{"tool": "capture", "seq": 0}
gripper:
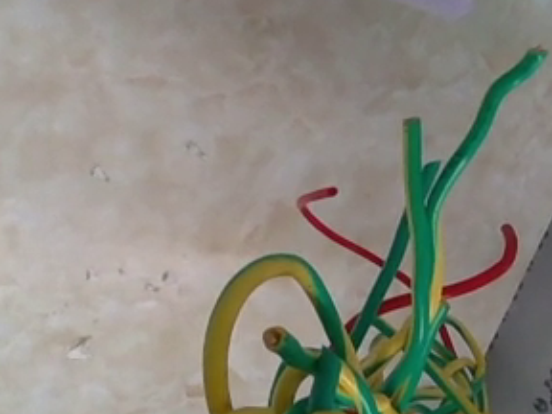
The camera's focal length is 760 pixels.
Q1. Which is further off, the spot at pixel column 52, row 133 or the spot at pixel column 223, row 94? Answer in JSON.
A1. {"result": "spot at pixel column 223, row 94"}

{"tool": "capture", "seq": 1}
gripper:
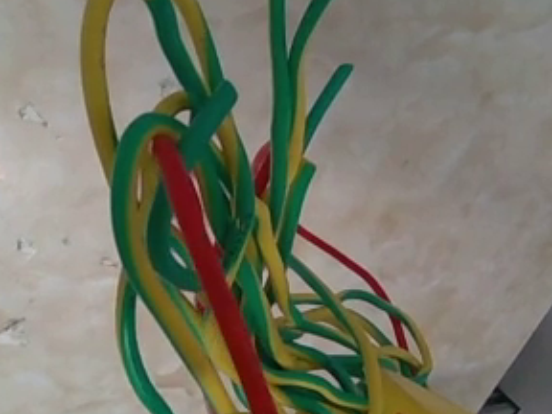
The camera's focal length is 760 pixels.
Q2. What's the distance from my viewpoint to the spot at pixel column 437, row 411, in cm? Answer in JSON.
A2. {"result_cm": 16.0}

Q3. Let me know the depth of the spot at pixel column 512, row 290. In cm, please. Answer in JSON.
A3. {"result_cm": 55.4}

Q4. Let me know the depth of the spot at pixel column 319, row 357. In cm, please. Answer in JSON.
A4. {"result_cm": 15.3}

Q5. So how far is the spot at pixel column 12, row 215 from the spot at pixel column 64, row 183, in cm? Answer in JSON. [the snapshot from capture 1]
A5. {"result_cm": 2.1}

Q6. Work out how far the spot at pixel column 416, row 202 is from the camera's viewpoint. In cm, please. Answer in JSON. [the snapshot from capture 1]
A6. {"result_cm": 41.4}

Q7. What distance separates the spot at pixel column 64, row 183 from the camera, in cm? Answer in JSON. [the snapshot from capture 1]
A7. {"result_cm": 27.2}

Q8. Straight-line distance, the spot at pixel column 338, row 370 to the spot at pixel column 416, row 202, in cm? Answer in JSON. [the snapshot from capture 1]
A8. {"result_cm": 26.8}

